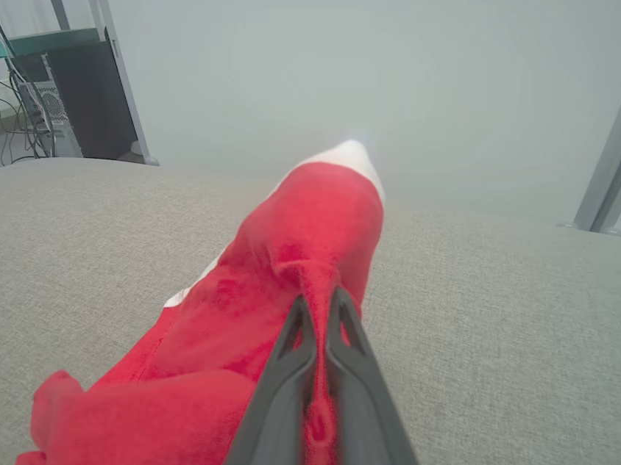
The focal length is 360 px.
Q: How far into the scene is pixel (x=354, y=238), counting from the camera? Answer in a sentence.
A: Measured from the camera, pixel (x=354, y=238) is 3.9 in away.
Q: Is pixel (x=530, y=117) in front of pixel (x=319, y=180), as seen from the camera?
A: no
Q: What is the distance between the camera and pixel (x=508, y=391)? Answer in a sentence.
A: Pixel (x=508, y=391) sits 7.4 in from the camera.
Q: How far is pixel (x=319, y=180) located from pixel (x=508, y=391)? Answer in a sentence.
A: The Euclidean distance from pixel (x=319, y=180) to pixel (x=508, y=391) measures 6.6 in.
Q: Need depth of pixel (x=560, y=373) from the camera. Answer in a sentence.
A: Relative to the camera, pixel (x=560, y=373) sits at a depth of 7.8 in.
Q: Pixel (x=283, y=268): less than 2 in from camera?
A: no
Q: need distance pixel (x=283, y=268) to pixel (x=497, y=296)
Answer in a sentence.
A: Pixel (x=497, y=296) lies at a distance from pixel (x=283, y=268) of about 8.7 in.
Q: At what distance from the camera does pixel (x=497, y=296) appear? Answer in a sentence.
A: The camera depth at pixel (x=497, y=296) is 10.2 in.
